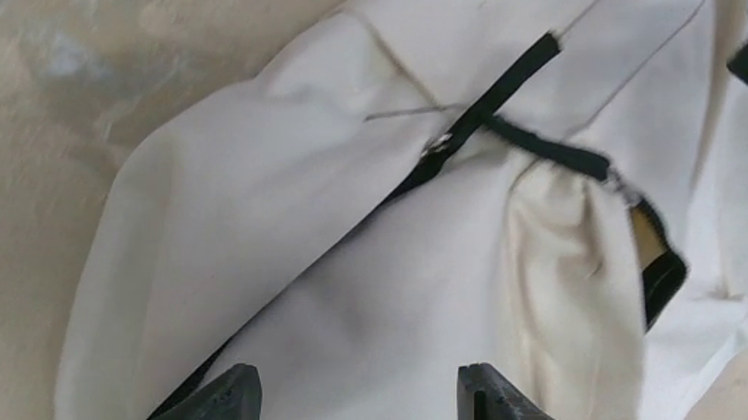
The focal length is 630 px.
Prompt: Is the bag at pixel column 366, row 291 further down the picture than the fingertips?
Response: No.

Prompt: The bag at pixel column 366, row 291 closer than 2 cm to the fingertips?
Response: No.

